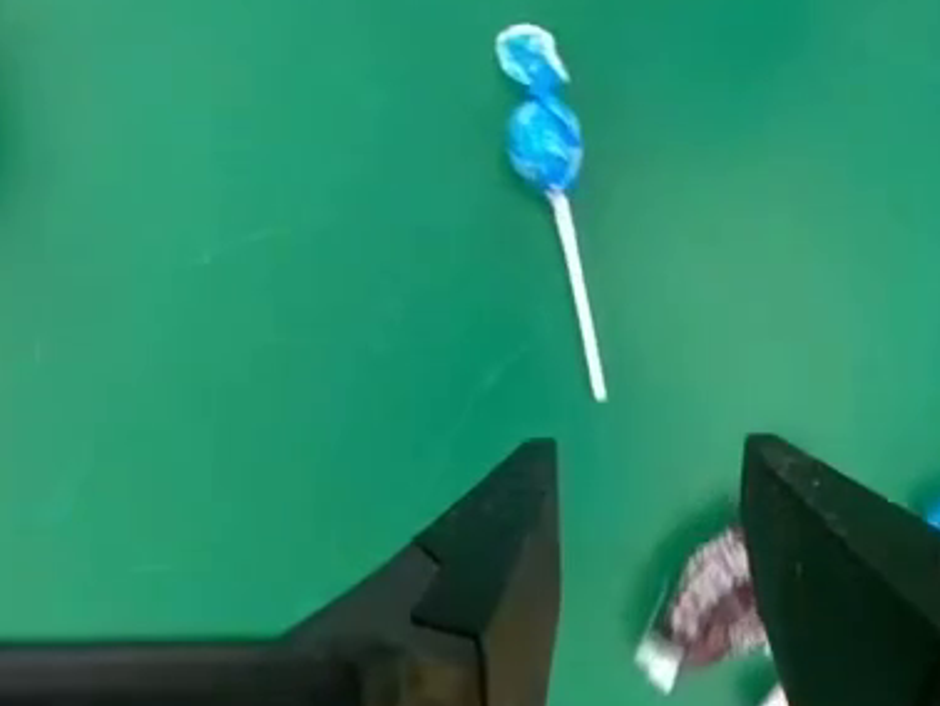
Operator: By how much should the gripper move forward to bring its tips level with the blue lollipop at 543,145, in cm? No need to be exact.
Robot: 11 centimetres
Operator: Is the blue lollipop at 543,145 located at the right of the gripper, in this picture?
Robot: nope
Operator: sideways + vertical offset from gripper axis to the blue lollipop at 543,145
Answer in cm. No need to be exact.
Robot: 2 centimetres left; 3 centimetres up
